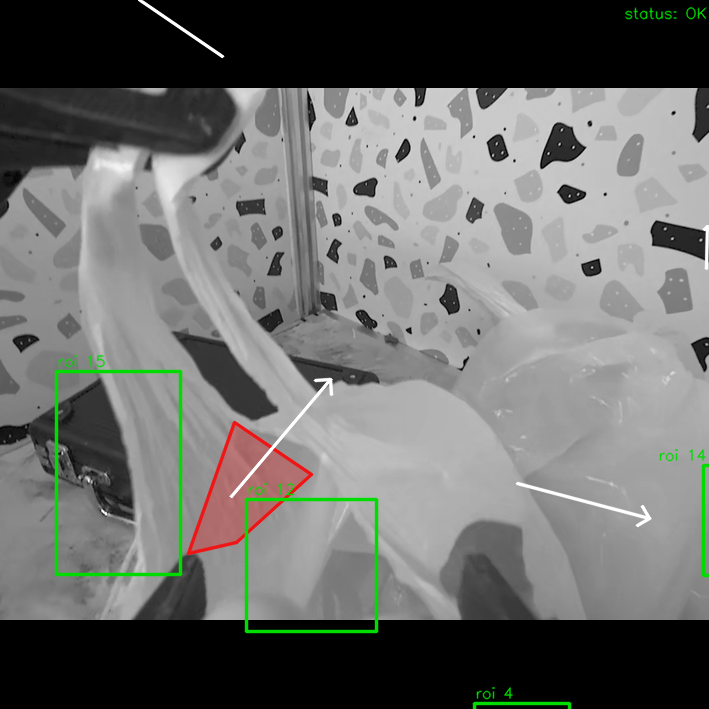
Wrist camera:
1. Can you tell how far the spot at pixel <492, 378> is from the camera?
307 mm
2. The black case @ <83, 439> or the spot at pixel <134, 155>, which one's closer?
the spot at pixel <134, 155>
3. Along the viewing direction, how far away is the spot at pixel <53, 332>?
549 mm
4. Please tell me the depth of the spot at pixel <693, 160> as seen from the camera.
382 mm
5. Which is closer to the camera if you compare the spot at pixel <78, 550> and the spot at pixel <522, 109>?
the spot at pixel <78, 550>
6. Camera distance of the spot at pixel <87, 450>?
392 mm
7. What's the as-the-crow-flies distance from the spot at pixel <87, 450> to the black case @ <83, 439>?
12 mm
